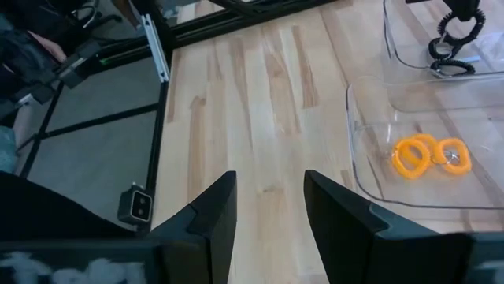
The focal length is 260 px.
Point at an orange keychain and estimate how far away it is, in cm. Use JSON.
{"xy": [410, 173], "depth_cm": 34.8}
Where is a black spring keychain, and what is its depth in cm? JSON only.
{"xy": [445, 60], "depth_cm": 41.9}
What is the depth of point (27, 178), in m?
1.84
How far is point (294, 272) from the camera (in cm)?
33.7
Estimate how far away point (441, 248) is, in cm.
4.1
